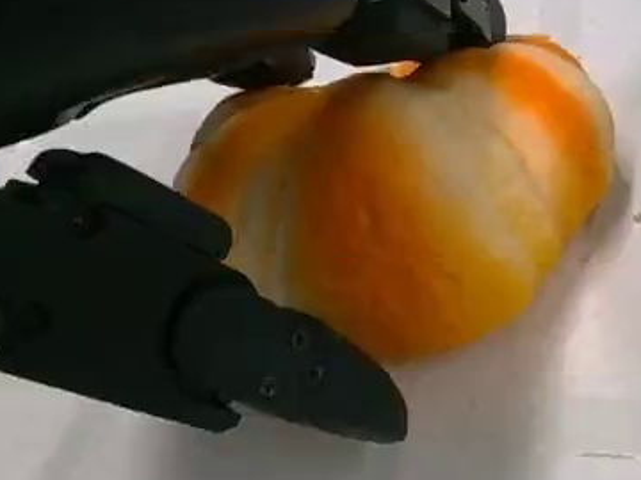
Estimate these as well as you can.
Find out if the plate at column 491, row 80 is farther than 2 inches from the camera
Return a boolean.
I'd need a view that shows the plate, and this one doesn't.

Give the pixel coordinates of the bread.
column 415, row 203

